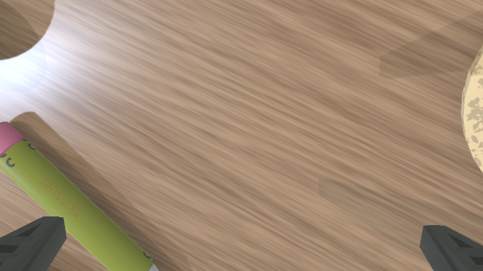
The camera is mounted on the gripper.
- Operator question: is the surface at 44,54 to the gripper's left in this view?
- Yes.
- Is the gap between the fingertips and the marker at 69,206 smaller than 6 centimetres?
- No.
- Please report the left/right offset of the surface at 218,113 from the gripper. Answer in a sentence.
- I need to move sideways to line up with the surface at 218,113, and the move is 1.0 centimetres to the left.
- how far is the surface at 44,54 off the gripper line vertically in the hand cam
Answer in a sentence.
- Relative to where the jaws point in the wrist view, the surface at 44,54 is 2.9 centimetres up.
